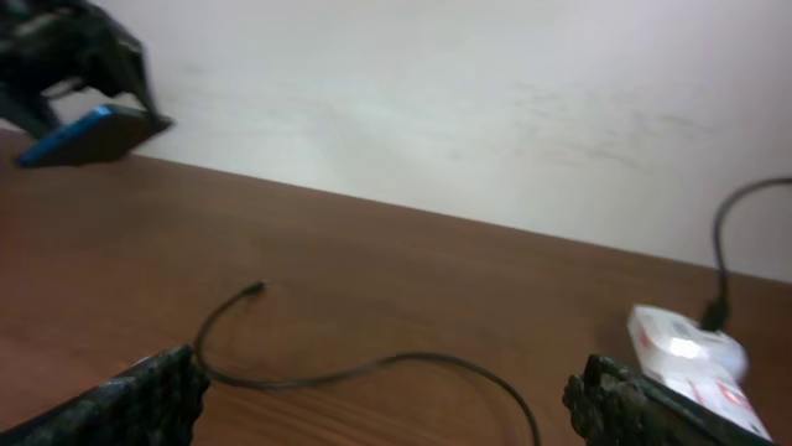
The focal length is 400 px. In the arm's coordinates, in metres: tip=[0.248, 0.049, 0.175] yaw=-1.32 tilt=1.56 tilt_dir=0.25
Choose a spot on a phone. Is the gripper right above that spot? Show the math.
Phone: at (97, 140)
Going straight down, the gripper lands: below the picture
Error right in the picture: about -0.233 m
Error up in the picture: about 0.238 m
Picture right, in the arm's axes = (cos(yaw), sin(yaw)) = (cos(-1.32), sin(-1.32)) = (0.248, -0.969)
Picture up, in the arm's axes = (-sin(yaw), cos(yaw)) = (0.969, 0.248)
Move = error right * picture right + error up * picture up = -0.233 * (0.248, -0.969) + 0.238 * (0.969, 0.248) = (0.173, 0.285) m
Goal = tip + move = (0.248, 0.049) + (0.173, 0.285) = (0.421, 0.334) m
Distance to move = sqrt(0.173^2 + 0.285^2) = 0.333 m
Lined up (within 0.02 m)? 0.333 >= 0.02, so no
